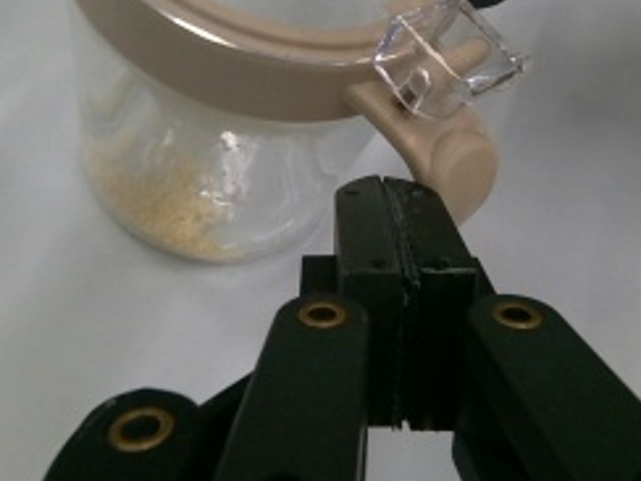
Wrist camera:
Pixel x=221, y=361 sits 16.1 cm from the camera.
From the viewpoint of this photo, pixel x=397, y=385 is 8.4 cm away.
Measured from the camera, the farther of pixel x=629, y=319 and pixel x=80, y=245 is pixel x=629, y=319.
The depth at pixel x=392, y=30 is 10.5 cm.
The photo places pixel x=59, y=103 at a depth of 17.6 cm.
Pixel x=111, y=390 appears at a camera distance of 15.0 cm.
